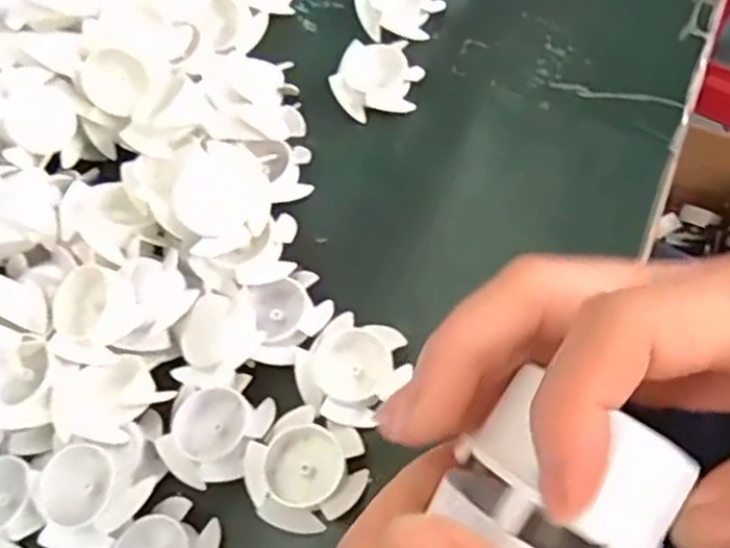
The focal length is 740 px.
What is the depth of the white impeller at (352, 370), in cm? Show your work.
Edges: (388, 326), (320, 415)
Real size ~ 4.1 cm
Size in pixels = sqrt((388 - 320)**2 + (415 - 326)**2) = 112 px
Distance = focal length * real size / size in pixels = 740 * 4.1 / 112 = 27.1 cm
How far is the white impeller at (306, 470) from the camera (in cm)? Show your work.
Edges: (306, 405), (306, 535)
Real size ~ 4.6 cm
Size in pixels = 535 - 405 = 130 px
Distance = focal length * real size / size in pixels = 740 * 4.6 / 130 = 26.2 cm
